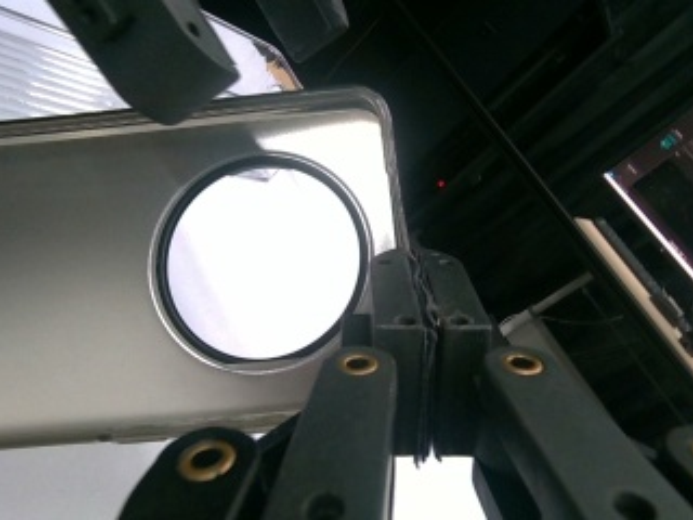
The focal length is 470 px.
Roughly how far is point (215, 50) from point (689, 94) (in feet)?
6.771

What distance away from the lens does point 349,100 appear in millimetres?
105

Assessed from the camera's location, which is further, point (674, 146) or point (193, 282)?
point (674, 146)

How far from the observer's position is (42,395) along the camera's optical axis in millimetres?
105

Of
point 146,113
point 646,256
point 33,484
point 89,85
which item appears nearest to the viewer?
point 146,113

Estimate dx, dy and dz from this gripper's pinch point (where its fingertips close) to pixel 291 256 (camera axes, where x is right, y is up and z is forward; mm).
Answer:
(-28, 7, 4)

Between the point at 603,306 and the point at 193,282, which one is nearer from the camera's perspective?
the point at 193,282

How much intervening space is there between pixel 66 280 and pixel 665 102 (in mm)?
2077

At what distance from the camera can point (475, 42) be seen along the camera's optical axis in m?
1.436

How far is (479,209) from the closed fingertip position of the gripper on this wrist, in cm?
201.7

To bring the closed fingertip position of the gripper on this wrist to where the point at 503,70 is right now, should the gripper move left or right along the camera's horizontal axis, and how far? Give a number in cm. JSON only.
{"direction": "right", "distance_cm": 46.8}

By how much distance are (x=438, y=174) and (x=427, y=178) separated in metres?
0.040

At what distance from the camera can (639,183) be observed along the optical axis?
1440 mm

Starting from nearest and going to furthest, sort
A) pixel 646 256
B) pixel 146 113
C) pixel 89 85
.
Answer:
pixel 146 113, pixel 89 85, pixel 646 256

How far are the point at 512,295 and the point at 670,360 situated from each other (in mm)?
1089

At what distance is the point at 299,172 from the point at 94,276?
0.169ft

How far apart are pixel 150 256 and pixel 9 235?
3.1cm

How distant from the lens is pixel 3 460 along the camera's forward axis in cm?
18.2

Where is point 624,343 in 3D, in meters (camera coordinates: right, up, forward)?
(1.055, -0.316, 1.723)

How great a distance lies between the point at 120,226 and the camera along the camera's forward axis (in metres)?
0.109

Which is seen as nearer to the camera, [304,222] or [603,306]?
[304,222]

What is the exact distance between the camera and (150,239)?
0.110 metres

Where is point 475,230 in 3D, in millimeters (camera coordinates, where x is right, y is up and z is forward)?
(579, 131, 2086)

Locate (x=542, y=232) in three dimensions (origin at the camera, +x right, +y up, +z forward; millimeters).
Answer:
(822, 114, 1929)

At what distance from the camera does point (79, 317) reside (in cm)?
10.7

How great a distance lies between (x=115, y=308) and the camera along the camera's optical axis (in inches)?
4.23

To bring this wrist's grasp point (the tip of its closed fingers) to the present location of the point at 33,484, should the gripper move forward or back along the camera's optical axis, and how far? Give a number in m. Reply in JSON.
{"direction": "forward", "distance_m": 0.072}
